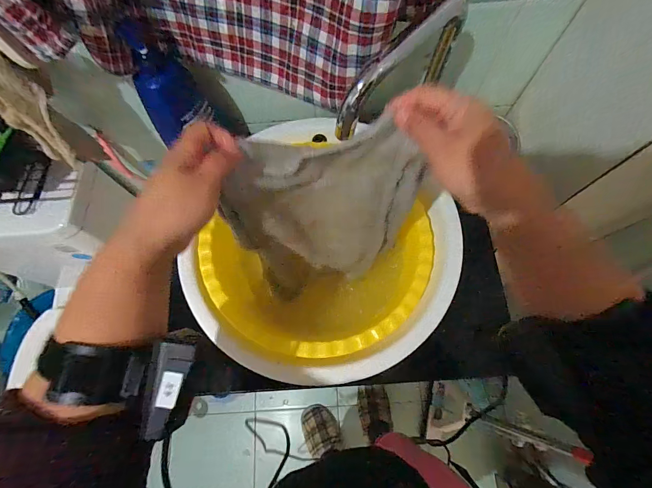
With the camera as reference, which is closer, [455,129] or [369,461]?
[455,129]

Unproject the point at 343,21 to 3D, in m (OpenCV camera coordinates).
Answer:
(0.018, -0.232, 0.338)

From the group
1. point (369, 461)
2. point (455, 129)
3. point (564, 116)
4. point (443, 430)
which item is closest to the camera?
point (455, 129)

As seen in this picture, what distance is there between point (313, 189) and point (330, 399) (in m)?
1.008

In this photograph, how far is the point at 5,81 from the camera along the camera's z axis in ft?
1.263

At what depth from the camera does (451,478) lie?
1.708 feet

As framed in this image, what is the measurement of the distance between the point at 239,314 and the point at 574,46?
62.4cm

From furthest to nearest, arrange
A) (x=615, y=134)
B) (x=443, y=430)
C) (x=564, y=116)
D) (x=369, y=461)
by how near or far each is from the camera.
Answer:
1. (x=443, y=430)
2. (x=564, y=116)
3. (x=615, y=134)
4. (x=369, y=461)

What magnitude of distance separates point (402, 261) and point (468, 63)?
33.4cm

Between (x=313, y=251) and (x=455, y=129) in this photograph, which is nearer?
(x=455, y=129)

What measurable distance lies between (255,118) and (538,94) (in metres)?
0.507

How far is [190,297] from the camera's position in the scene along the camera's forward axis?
0.492 meters

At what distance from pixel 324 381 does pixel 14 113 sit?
0.540 metres

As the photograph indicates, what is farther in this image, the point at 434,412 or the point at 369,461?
the point at 434,412

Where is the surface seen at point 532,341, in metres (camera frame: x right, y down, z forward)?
(0.211, 0.100, 0.331)

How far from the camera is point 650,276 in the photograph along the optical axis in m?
0.545

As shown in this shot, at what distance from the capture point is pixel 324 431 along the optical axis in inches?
41.97

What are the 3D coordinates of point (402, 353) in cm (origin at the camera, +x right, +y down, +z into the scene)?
(11.1, 15.9, 46.9)

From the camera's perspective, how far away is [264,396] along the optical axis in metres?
1.200

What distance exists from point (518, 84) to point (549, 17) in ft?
0.385

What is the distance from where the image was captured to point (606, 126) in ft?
1.533

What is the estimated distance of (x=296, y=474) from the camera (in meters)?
0.403

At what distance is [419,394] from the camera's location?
1130mm
